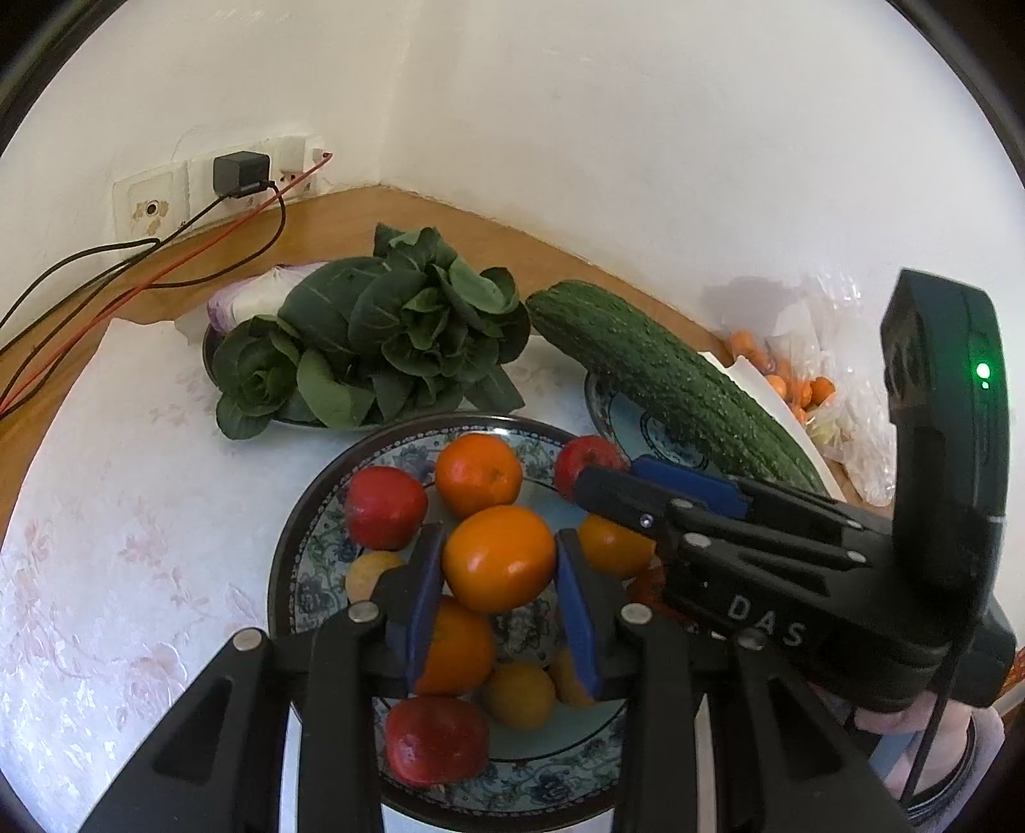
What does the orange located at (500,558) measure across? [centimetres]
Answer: Around 3.3 centimetres, I'd say.
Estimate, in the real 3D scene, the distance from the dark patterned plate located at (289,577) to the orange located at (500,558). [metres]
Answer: That's roughly 0.074 metres.
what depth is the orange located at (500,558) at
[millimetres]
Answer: 101 millimetres from the camera.
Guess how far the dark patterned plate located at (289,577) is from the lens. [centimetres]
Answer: The camera is 11.4 centimetres from the dark patterned plate located at (289,577).
